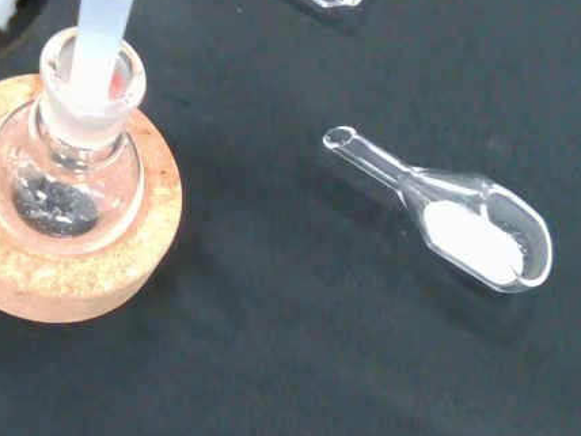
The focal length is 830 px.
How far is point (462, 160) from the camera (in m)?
0.366
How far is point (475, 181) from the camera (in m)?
0.333
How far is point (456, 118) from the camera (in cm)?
37.2
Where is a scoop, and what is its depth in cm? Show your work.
Pixel: (471, 238)
Edges: (332, 129), (548, 273)
Span in the image = sqrt((548 - 332)**2 + (273 - 129)**2) = 260 px
Actual span ~ 10.7 cm
Depth = focal length * actual span / span in the image = 830 * 10.7 / 260 = 34.2 cm
